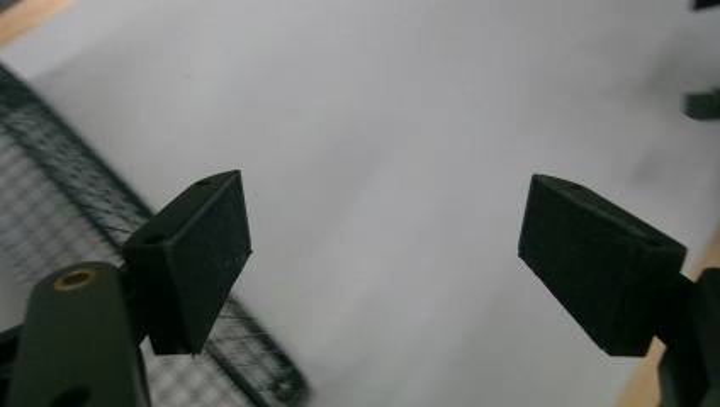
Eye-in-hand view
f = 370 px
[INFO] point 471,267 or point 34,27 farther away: point 34,27
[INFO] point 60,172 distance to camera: 25.1 cm
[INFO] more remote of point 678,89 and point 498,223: point 678,89
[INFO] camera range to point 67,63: 28.6 cm
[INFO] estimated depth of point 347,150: 26.6 cm
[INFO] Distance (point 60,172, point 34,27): 14.2 cm
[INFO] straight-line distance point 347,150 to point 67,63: 23.2 cm
